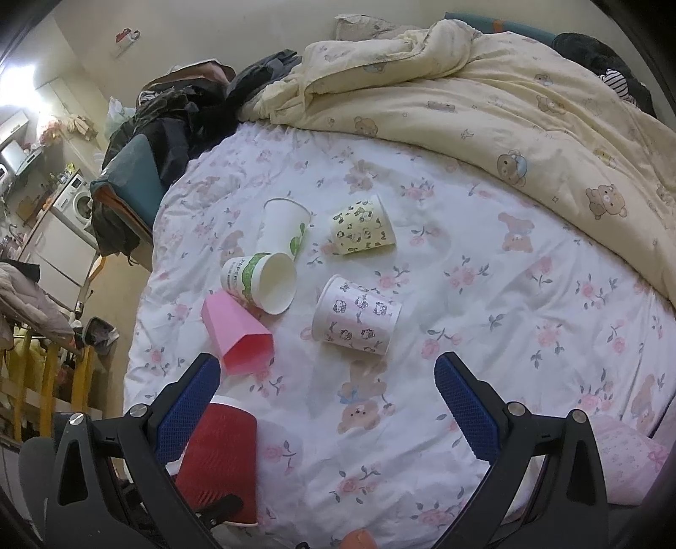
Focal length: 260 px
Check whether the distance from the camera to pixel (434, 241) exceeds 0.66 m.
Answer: Nope.
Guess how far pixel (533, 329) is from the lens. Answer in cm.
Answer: Somewhere near 20 cm.
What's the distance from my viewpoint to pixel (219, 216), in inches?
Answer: Approximately 19 in.
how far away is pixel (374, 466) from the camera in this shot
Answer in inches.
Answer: Around 7 in.
